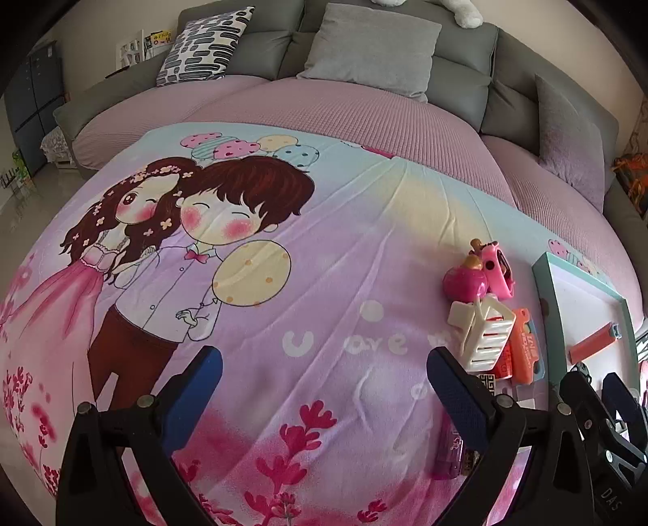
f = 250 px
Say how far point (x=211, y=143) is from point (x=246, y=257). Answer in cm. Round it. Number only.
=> 23
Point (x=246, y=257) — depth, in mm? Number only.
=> 202
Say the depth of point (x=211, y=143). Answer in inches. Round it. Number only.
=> 12
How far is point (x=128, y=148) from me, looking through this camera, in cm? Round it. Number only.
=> 31
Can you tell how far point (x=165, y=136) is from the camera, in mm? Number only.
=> 322
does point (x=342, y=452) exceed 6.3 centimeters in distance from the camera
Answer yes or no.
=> Yes
